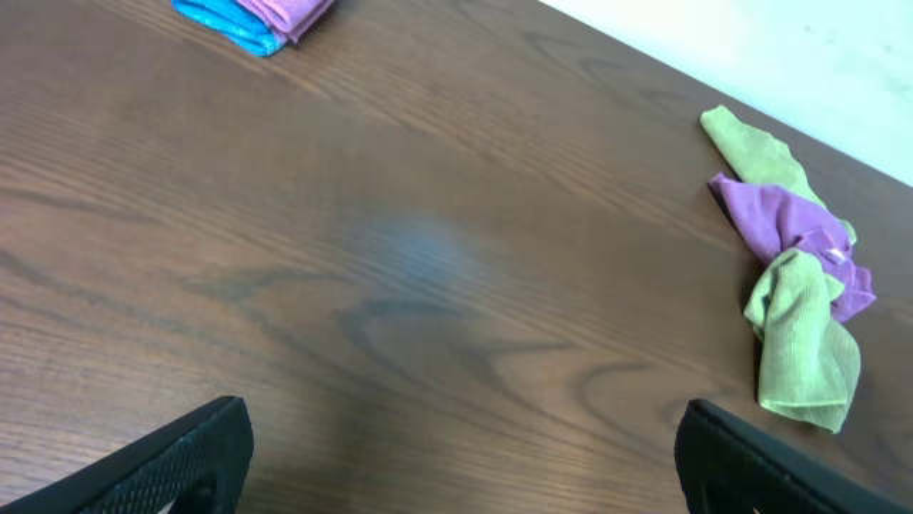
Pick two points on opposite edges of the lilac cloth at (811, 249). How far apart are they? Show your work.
Actual span ≈ 27.3 cm
Edge pixels: (716, 177), (874, 297)
Apparent span = √((874 - 716)² + (297 - 177)²) = 198 px
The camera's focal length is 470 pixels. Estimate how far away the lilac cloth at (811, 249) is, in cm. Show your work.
Depth = focal length × actual span / apparent span = 470 × 27.3 / 198 = 64.8 cm
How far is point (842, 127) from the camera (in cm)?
79.8
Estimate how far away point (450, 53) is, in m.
0.557
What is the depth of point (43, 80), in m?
0.361
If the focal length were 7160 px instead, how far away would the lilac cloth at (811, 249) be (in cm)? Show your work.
Depth = focal length × actual span / apparent span = 7160 × 27.3 / 198 = 987.2 cm
